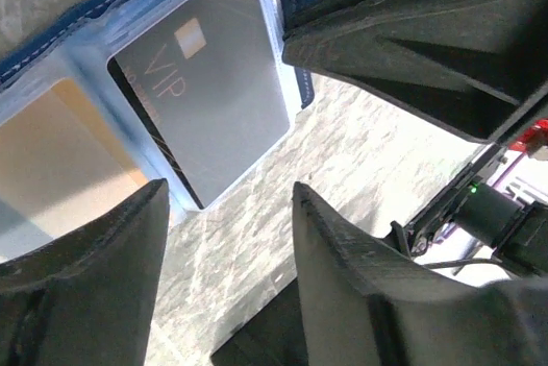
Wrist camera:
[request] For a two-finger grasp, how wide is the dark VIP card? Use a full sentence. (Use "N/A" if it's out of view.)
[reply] The real-world width of the dark VIP card is close to 5.3 cm.
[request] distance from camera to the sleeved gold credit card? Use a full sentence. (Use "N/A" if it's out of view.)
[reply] The picture puts the sleeved gold credit card at a depth of 12.4 cm.
